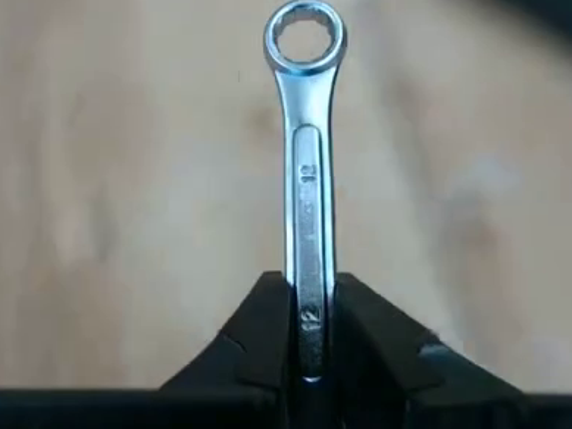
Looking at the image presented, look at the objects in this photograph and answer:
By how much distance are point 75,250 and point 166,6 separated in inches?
4.09

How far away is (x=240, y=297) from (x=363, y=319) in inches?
3.47

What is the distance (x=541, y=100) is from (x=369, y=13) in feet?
0.27

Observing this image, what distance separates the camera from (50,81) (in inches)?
6.73

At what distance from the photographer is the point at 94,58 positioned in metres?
0.18

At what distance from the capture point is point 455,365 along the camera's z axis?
6.6 centimetres

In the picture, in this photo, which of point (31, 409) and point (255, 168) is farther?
point (255, 168)

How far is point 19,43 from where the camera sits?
0.17m

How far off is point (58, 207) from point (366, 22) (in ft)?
0.48

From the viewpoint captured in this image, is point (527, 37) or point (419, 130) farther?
point (527, 37)

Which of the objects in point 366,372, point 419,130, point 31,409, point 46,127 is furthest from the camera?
point 419,130

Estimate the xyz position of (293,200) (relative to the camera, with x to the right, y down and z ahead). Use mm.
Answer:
(1, -3, 94)

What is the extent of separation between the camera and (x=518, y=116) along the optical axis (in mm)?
205

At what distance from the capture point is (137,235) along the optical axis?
16.2 centimetres

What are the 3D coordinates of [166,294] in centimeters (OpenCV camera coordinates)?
(-4.0, 2.7, 15.8)

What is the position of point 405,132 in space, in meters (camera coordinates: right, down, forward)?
(0.048, -0.033, 0.193)

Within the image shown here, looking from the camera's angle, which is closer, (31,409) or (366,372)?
(31,409)

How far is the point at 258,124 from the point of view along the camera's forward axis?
18.2 cm

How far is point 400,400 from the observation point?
0.201ft

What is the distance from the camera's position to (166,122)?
175 millimetres

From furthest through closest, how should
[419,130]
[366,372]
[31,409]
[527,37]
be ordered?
[527,37]
[419,130]
[366,372]
[31,409]

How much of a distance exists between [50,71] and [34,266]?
74 mm

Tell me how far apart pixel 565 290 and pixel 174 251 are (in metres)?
0.15
